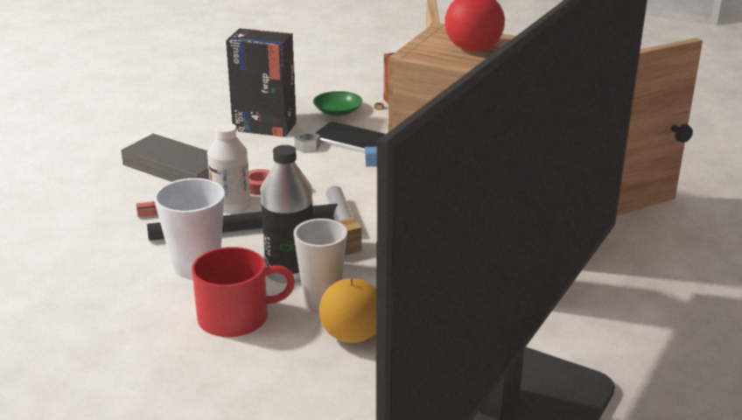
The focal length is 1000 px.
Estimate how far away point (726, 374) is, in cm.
117.3
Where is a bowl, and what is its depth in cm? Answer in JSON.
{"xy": [337, 102], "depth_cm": 184.0}
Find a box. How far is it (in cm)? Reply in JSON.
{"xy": [262, 81], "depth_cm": 168.2}
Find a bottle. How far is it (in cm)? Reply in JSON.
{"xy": [230, 168], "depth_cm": 145.9}
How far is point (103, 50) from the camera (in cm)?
208.5
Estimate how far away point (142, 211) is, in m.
1.477
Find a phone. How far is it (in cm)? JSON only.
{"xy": [348, 136], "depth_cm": 170.7}
